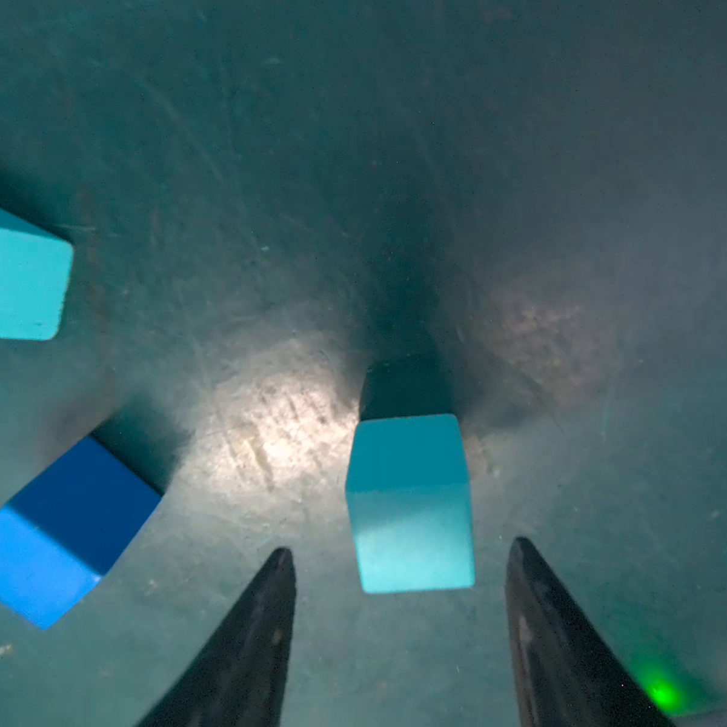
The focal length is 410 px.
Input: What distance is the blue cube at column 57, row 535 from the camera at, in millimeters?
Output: About 105 millimeters
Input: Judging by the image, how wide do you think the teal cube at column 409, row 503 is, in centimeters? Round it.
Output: About 3 centimeters
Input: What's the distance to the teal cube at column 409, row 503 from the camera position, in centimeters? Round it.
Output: About 10 centimeters
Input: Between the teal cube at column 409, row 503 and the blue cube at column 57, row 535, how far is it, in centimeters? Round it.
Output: About 9 centimeters
